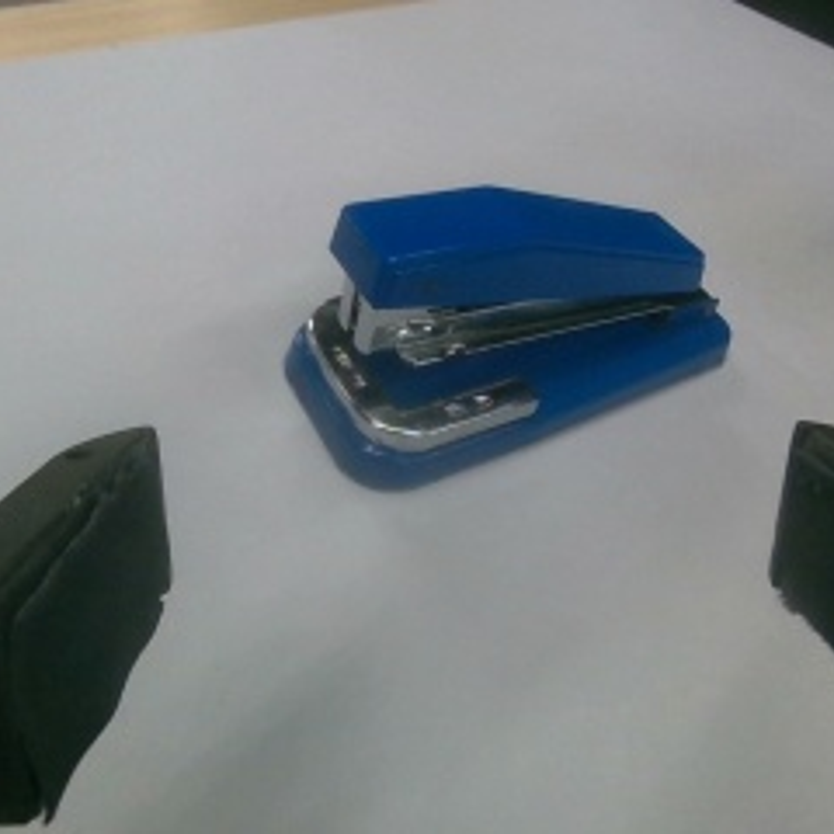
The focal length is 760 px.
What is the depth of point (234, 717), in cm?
14.5
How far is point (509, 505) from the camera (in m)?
0.190
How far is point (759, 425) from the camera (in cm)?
22.5
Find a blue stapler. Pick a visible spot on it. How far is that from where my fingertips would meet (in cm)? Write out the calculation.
Where the fingertips would meet: pixel (460, 467), depth: about 11.4 cm
Blue stapler: pixel (522, 311), depth: about 19.9 cm
Forward = object depth - fingertip depth = 19.9 - 11.4 = 8.5 cm
Right of the fingertips: about 2.4 cm
Down from the fingertips: about -3.6 cm
Distance = sqrt(forward^2 + right^2 + down^2) = sqrt(8.5^2 + 2.4^2 + (-3.6)^2) = 9.5 cm
